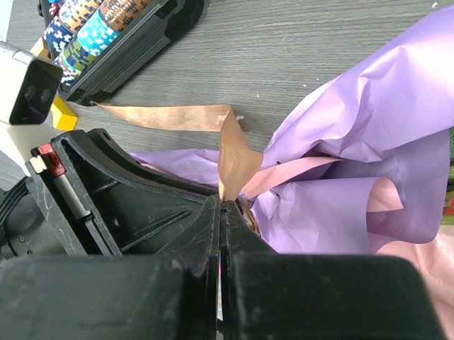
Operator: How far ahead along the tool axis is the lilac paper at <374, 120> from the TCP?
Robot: 35mm
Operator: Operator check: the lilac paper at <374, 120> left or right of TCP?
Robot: right
